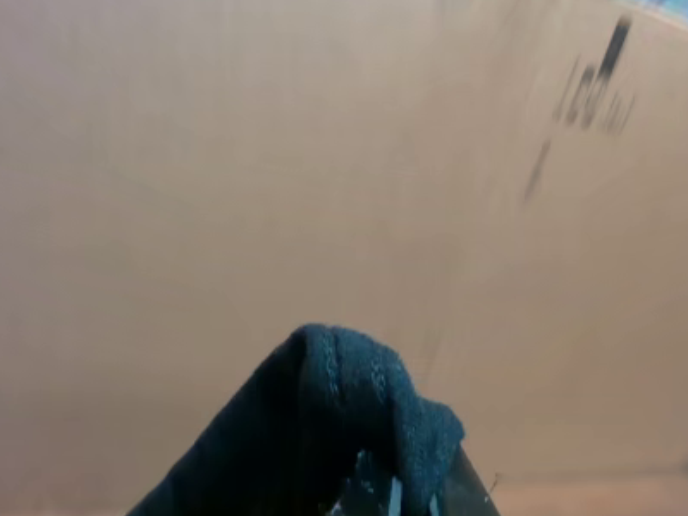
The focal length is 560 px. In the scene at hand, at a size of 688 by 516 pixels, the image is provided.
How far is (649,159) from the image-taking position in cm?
68.1

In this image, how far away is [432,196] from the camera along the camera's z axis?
25.04 inches

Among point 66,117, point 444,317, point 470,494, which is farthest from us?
point 444,317

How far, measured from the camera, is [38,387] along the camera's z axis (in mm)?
642

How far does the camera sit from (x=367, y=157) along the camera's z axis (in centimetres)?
59.1

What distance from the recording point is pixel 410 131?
1.927 feet

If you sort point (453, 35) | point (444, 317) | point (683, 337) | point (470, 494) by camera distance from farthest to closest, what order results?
point (683, 337), point (444, 317), point (453, 35), point (470, 494)

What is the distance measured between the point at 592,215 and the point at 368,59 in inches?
14.67

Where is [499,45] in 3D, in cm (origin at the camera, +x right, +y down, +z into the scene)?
(16.2, -22.1, 56.3)

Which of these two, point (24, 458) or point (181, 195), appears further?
point (24, 458)

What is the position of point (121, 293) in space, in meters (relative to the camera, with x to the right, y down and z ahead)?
(-0.224, 0.036, 0.603)

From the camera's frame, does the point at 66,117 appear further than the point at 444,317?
No

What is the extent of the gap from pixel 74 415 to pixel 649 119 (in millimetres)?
766

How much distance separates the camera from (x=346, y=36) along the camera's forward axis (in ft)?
1.71

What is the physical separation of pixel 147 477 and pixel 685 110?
2.719 feet

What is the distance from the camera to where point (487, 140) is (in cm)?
61.8

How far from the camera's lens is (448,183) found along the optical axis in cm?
63.2

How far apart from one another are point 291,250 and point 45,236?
230 mm

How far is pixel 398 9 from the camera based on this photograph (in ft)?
1.70

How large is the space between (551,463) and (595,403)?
0.14 m

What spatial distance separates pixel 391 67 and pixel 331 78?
0.200ft

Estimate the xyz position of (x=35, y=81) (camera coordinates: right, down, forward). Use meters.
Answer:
(-0.248, -0.143, 0.485)
